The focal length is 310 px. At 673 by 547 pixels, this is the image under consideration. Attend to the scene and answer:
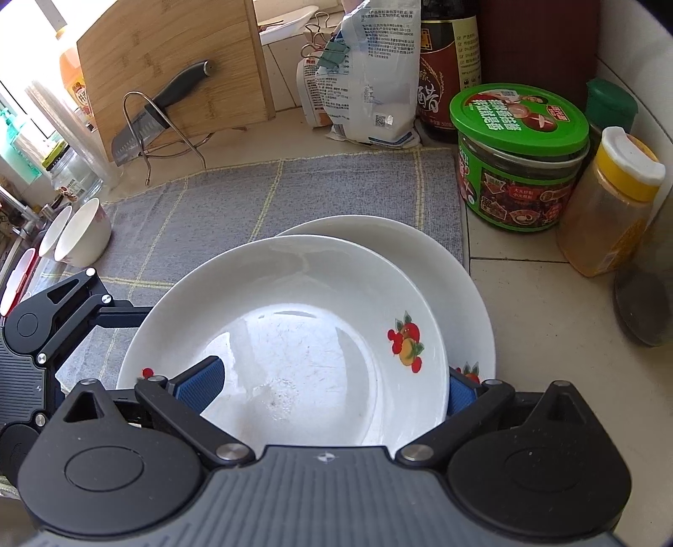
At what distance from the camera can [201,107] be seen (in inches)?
11.75

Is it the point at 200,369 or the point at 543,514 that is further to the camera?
the point at 200,369

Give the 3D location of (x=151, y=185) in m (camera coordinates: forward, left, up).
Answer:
(0.411, 0.269, 0.158)

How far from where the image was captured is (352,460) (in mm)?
55

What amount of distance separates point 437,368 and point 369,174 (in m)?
0.212

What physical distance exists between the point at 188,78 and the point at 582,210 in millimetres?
374

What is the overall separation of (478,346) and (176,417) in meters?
0.134

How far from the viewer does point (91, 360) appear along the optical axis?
27.9cm

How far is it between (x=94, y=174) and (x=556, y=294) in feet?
2.525

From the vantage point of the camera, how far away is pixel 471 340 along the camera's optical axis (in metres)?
0.144

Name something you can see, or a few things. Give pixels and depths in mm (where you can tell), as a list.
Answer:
- green-lidded jar (517, 160): 147 mm
- knife (181, 84): 262 mm
- wooden cutting board (168, 55): 260 mm
- yellow-capped spice bottle (609, 202)
- table (542, 319): 167 mm
- clipped white bag (370, 71): 221 mm

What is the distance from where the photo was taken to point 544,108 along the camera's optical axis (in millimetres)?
150

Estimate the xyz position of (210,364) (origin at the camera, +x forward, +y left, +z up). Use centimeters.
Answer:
(11.8, 4.7, -3.1)

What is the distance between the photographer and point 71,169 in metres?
0.448

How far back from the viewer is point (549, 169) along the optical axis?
0.143 m

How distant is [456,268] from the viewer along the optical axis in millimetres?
157

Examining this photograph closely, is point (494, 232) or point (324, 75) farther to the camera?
point (324, 75)
